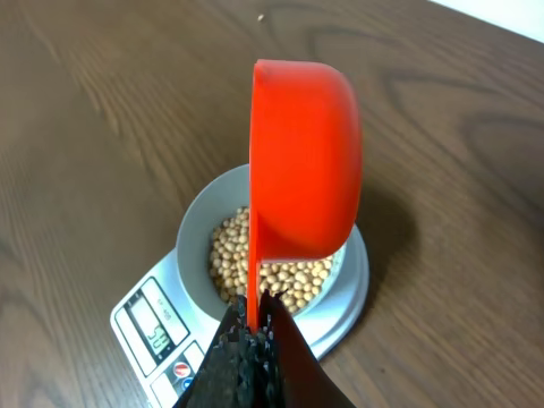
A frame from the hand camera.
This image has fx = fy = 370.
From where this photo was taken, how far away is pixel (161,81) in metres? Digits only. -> 0.470
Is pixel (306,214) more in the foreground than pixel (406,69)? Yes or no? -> yes
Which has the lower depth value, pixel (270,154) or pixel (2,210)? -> pixel (270,154)
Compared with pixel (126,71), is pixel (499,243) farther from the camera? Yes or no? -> no
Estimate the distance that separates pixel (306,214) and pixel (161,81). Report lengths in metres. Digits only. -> 0.440
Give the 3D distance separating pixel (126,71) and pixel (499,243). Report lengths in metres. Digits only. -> 0.480
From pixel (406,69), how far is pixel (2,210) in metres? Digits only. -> 0.510
